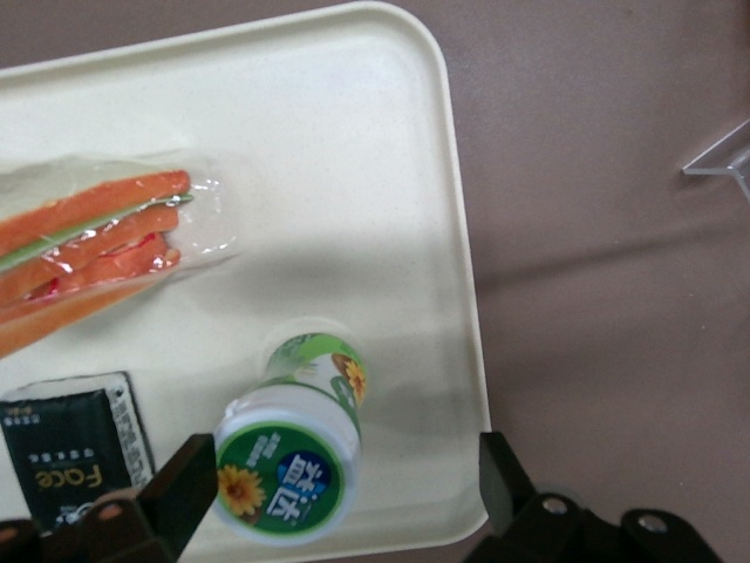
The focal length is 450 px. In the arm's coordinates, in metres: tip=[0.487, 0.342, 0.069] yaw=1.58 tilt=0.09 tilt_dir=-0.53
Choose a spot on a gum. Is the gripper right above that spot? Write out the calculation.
Gum: at (287, 475)
Going straight down, the gripper lands at: (351, 437)
Gap right in the picture ≈ -0.021 m
Gap up in the picture ≈ -0.009 m
Picture right, in the arm's axes = (cos(yaw), sin(yaw)) = (cos(1.58), sin(1.58)) = (-0.009, 1.000)
Picture up, in the arm's axes = (-sin(yaw), cos(yaw)) = (-1.000, -0.009)
Move = gap right × picture right + gap up × picture up = -0.021 × (-0.009, 1.000) + (-0.009) × (-1.000, -0.009) = (0.009, -0.021) m
Goal = tip + move = (0.487, 0.342) + (0.009, -0.021) = (0.496, 0.321) m
Length of the move = √(0.009² + (-0.021)²) = 0.023 m
Lined up (within 0.02 m)? 0.023 ≥ 0.02, so no
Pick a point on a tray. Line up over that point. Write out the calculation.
Tray: at (353, 176)
Going straight down, the gripper lands at: (351, 437)
Gap right in the picture ≈ -0.005 m
Gap up in the picture ≈ 0.089 m
Picture right, in the arm's axes = (cos(yaw), sin(yaw)) = (cos(1.58), sin(1.58)) = (-0.009, 1.000)
Picture up, in the arm's axes = (-sin(yaw), cos(yaw)) = (-1.000, -0.009)
Move = gap right × picture right + gap up × picture up = -0.005 × (-0.009, 1.000) + 0.089 × (-1.000, -0.009) = (-0.089, -0.006) m
Goal = tip + move = (0.487, 0.342) + (-0.089, -0.006) = (0.398, 0.336) m
Length of the move = √((-0.089)² + (-0.006)²) = 0.089 m
Lined up before moving (within 0.02 m)? 0.089 ≥ 0.02, so no
